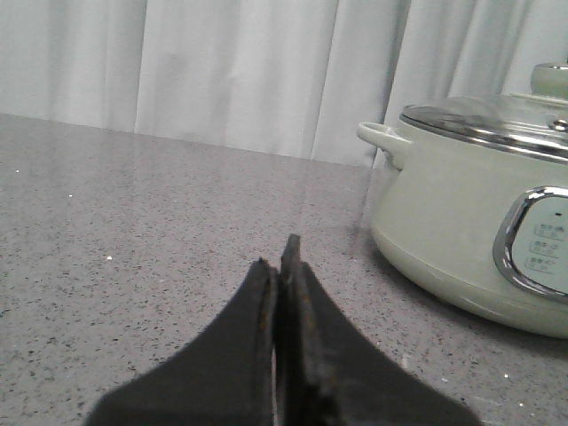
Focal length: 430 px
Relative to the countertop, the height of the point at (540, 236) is 3.3 in.
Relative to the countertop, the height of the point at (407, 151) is 4.3 in.
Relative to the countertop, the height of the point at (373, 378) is 4.9 in.
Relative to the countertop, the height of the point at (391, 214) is 2.2 in.
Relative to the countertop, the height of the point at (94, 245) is 0.0 in.
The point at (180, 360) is 4.8 in above the countertop.
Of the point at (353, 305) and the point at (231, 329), the point at (353, 305) is lower.
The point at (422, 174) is 3.9 in above the countertop.
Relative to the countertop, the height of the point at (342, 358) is 4.9 in.
